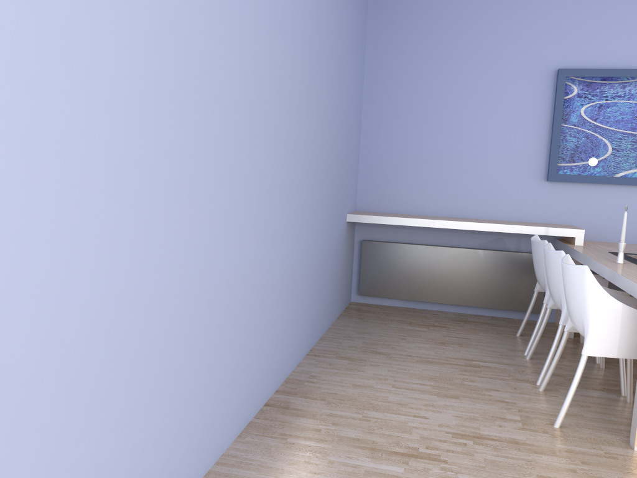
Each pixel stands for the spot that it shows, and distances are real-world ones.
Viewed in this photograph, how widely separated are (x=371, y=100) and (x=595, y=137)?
6.09ft

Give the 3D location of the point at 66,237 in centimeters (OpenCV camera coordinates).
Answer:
(-56, 0, 123)

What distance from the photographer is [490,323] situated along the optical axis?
4.56 m

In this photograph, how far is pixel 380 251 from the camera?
4.92 metres

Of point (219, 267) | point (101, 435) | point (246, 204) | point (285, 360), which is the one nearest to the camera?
point (101, 435)

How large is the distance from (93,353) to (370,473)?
4.17 feet

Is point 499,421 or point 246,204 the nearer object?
point 246,204

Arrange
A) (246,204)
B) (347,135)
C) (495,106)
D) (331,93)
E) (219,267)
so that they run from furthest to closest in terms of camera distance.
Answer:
(495,106) → (347,135) → (331,93) → (246,204) → (219,267)

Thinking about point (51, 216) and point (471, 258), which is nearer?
point (51, 216)

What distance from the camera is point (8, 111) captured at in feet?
3.44

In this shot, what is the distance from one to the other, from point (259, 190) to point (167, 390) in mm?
1010

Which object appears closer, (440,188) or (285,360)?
(285,360)

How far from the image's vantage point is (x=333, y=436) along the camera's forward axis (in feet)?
8.05

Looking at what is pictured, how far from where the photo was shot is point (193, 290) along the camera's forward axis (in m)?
1.88

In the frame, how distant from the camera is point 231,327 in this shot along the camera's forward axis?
2247 mm

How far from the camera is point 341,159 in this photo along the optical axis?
13.7 feet

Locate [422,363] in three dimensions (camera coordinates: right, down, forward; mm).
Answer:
(657, 787, 3498)

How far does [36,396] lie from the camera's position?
1178 mm

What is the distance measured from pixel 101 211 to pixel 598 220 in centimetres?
428

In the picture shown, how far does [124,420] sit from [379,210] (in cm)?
369

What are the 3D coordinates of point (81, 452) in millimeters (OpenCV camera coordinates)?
(-577, 520, 1346)

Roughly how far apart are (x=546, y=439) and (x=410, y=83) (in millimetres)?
3210

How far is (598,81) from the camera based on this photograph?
4385 mm
